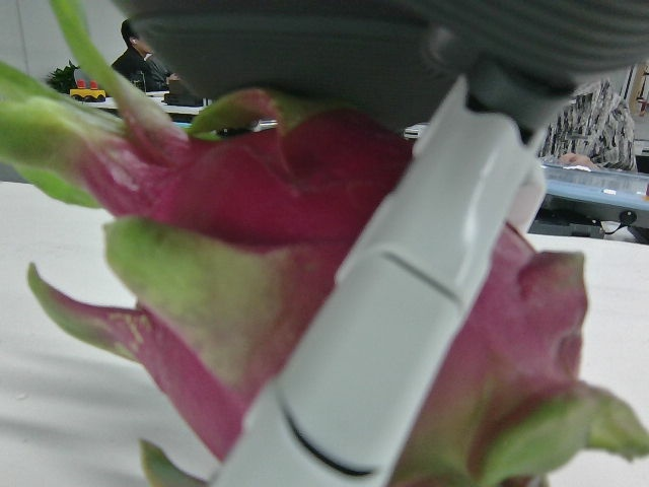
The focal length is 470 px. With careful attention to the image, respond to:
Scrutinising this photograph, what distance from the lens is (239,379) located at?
0.079m

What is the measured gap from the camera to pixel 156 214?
0.313ft

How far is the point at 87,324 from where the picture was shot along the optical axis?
0.119 m

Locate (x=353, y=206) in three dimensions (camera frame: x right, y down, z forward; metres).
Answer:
(0.005, -0.006, 0.082)

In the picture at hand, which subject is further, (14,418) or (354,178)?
(14,418)

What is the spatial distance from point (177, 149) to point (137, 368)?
0.182 meters

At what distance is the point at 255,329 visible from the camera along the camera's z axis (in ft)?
0.255

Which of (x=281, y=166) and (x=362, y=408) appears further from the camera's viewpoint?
(x=281, y=166)

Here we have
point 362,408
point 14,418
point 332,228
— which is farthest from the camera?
point 14,418

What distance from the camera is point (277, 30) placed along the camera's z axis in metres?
0.077

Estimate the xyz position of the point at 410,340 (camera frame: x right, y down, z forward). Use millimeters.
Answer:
(11, 13, 62)

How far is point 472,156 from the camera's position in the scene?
2.63 inches

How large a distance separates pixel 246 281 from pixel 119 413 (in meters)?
0.176

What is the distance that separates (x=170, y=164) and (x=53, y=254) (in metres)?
0.337

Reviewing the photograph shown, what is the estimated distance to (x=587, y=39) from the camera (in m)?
0.059

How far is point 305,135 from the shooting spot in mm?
88

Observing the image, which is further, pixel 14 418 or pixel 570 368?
pixel 14 418

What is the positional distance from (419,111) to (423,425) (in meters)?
0.058

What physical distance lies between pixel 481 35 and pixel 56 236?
0.434 meters

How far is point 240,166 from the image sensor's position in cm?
8.9

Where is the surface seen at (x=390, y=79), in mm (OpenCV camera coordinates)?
(12, -29, 85)

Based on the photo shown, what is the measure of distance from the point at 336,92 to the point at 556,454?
2.93 inches

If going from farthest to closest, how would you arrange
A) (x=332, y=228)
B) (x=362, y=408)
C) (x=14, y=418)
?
(x=14, y=418) → (x=332, y=228) → (x=362, y=408)
